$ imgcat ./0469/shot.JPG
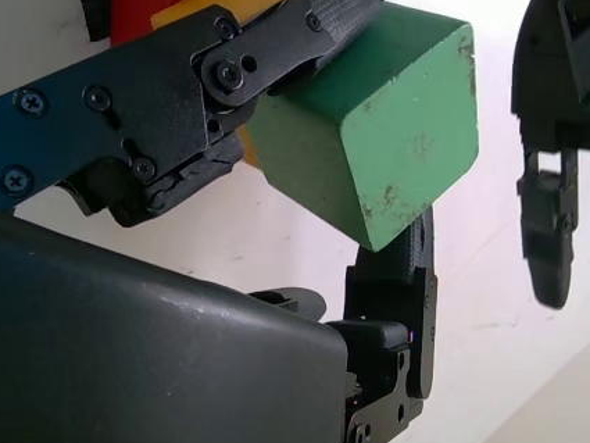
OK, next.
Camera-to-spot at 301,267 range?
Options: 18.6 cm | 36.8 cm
36.8 cm
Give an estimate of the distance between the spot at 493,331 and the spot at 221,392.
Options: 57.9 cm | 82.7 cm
57.9 cm
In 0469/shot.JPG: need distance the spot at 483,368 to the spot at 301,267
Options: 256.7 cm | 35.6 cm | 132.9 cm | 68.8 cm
35.6 cm
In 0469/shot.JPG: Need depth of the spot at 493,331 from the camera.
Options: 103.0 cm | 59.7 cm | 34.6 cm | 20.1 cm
59.7 cm
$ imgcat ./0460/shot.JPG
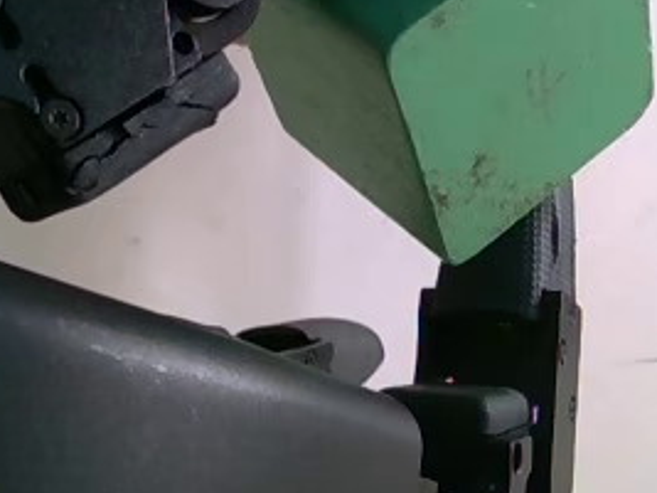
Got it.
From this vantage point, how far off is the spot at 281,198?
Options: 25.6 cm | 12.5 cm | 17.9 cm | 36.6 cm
36.6 cm
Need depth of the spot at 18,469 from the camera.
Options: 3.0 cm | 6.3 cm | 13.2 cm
6.3 cm
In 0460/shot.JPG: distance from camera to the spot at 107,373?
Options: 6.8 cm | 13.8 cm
6.8 cm
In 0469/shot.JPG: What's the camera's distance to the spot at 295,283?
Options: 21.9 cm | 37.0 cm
37.0 cm
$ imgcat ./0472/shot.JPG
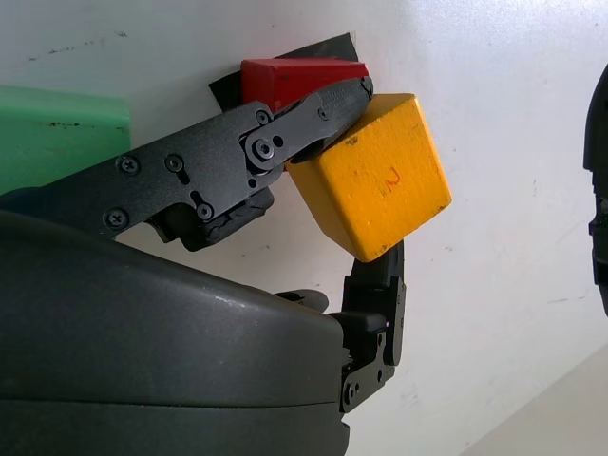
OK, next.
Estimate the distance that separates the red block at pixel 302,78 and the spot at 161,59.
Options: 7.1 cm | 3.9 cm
7.1 cm
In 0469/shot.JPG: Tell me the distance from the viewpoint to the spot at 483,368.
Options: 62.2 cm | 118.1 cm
62.2 cm
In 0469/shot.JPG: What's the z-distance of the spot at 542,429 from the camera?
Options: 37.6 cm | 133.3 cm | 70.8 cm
70.8 cm
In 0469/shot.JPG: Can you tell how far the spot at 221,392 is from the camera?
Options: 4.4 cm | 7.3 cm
7.3 cm
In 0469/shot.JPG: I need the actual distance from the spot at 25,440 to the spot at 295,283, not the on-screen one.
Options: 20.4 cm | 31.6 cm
31.6 cm
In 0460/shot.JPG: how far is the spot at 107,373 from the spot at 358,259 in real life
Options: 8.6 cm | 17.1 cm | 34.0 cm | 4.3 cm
34.0 cm
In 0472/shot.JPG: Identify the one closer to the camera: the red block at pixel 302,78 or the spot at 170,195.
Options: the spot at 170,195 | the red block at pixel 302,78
the spot at 170,195
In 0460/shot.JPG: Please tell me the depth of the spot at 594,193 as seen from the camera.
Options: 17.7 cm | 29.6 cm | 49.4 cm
49.4 cm
